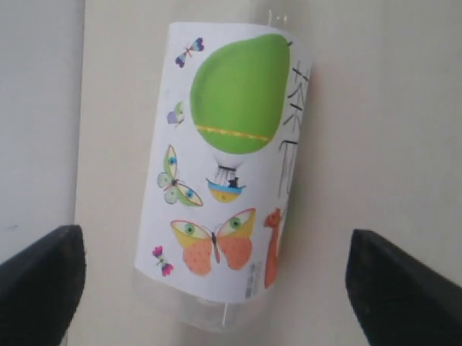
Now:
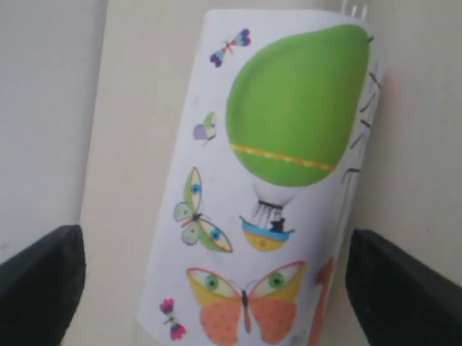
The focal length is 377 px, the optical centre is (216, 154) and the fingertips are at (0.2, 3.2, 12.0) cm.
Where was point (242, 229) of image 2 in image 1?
[208, 187]
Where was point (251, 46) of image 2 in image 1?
[204, 51]
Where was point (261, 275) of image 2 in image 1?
[224, 219]
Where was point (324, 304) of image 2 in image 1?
[276, 245]
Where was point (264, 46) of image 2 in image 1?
[214, 51]
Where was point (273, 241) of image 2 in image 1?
[231, 194]
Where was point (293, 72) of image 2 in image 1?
[236, 70]
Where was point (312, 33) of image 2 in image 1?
[247, 40]
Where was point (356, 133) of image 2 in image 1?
[287, 113]
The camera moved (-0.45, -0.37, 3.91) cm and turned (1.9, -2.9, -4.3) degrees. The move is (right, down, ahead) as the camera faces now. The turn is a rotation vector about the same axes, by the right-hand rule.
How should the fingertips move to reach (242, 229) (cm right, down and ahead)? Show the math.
Match in image 1: (208, 187)
Lens distortion: small
Without the rotation = (208, 187) rotated by (-1.9, 2.9, 4.3) degrees = (224, 200)
Disparity in y = 200 - 229 = -29 px
Pixels from centre = 200 - 154 = 46 px
Depth = (focal length * move down - pixels from centre * move ahead) / disparity = (377 * (-0.37) - 46 * 3.91) / (-29) = (-139.49 - 179.86) / (-29) = -319.35 / (-29) = 11.0 cm
Right of the camera = (x - centre x) * depth / focal length = (242 - 216) * 11.0 / 377 = 0.8 cm
Down from the camera = (y - centre y) * depth / focal length = (229 - 154) * 11.0 / 377 = 2.2 cm
From the fingertips = (right, down, depth) - fingertips = (0.8, 2.2, 11.0) - (0.2, 3.2, 12.0) = (0.6, -1.0, -1.0) cm
Would the fingertips close on that exact spot? maybe
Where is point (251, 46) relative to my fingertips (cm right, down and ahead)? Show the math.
Match in image 1: (204, 51)
Lens distortion: small
Without the rotation = (204, 51) rotated by (-1.9, 2.9, 4.3) degrees = (230, 64)
Disparity in x = 230 - 251 = -21 px
Pixels from centre = 230 - 216 = 14 px
Depth = (focal length * move right - pixels from centre * move ahead) / disparity = (377 * (-0.45) - 14 * 3.91) / (-21) = (-169.65 - 54.74) / (-21) = -224.39 / (-21) = 10.7 cm
Right of the camera = (x - centre x) * depth / focal length = (251 - 216) * 10.7 / 377 = 1.0 cm
Down from the camera = (y - centre y) * depth / focal length = (46 - 154) * 10.7 / 377 = -3.1 cm
From the fingertips = (right, down, depth) - fingertips = (1.0, -3.1, 10.7) - (0.2, 3.2, 12.0) = (0.8, -6.3, -1.3) cm
Would the fingertips close on that exact spot? no
